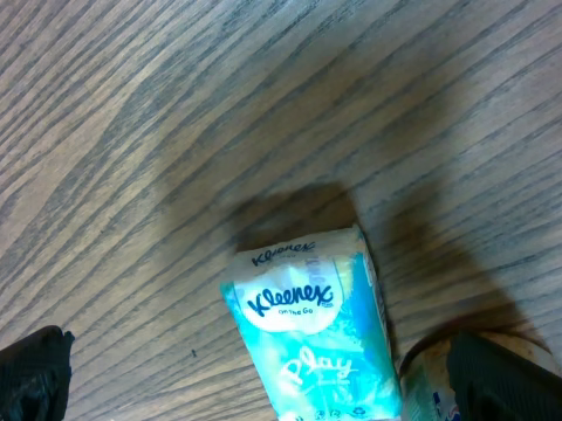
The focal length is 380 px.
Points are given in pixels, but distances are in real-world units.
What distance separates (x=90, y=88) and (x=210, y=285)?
0.092 meters

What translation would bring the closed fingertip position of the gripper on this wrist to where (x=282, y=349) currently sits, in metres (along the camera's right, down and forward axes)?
(0.004, 0.016, 0.043)

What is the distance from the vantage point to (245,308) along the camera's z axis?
133mm

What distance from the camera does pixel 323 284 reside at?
0.127 meters

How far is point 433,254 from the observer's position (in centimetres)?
14.7

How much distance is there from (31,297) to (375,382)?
165 millimetres

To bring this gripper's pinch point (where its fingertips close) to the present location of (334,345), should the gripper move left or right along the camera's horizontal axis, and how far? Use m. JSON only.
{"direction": "right", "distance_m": 0.022}

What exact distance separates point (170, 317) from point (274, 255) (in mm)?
72

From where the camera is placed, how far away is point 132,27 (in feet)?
0.422

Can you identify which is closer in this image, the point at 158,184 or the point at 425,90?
the point at 425,90

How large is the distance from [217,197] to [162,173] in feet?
0.078

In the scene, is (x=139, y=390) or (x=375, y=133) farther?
(x=139, y=390)

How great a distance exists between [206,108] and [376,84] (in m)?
0.059

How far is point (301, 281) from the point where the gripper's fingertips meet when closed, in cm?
3.7

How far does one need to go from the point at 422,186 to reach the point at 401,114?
0.090 feet

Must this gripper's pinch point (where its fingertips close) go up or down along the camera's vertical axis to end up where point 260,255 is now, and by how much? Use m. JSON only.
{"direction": "up", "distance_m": 0.018}

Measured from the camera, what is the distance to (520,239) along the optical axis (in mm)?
141

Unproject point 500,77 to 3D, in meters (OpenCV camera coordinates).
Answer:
(0.069, -0.042, 0.121)

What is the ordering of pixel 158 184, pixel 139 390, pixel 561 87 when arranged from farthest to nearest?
pixel 139 390, pixel 158 184, pixel 561 87

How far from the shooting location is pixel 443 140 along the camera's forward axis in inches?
5.14

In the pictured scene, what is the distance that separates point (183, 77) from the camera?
0.436 feet

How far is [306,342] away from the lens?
5.33 inches

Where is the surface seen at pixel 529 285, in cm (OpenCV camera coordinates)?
(9.5, 2.9, 14.7)

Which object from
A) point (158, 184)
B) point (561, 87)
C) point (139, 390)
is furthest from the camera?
point (139, 390)

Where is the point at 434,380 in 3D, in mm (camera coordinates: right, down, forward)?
(57, 63, 143)

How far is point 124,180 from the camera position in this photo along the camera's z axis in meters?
0.151
